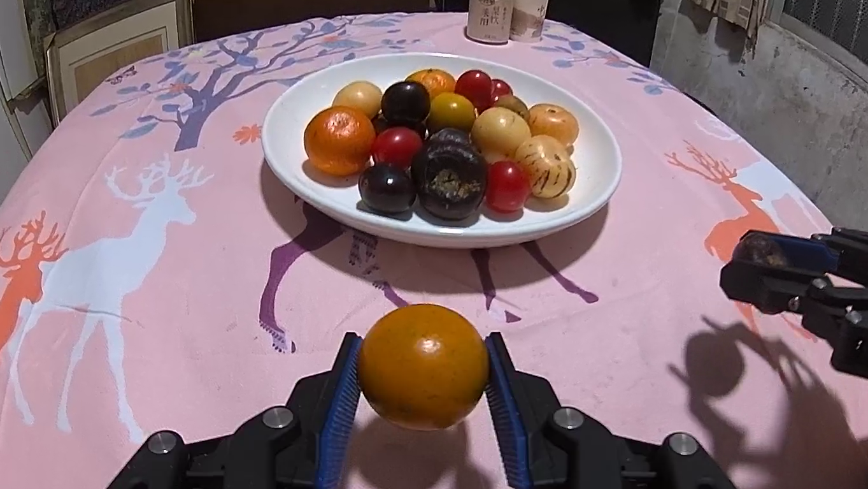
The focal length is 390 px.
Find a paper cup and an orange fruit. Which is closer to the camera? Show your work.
Paper cup: pixel (531, 12), depth ≈ 50.6 cm
Orange fruit: pixel (423, 367), depth ≈ 9.7 cm
Depths: 9.7 < 50.6
Answer: orange fruit
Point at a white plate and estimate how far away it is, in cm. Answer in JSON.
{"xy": [600, 159], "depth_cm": 26.0}
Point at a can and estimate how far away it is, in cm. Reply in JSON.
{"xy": [489, 12], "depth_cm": 48.6}
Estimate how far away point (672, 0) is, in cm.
122.1
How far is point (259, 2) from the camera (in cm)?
105.5
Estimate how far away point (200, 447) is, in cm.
7.0
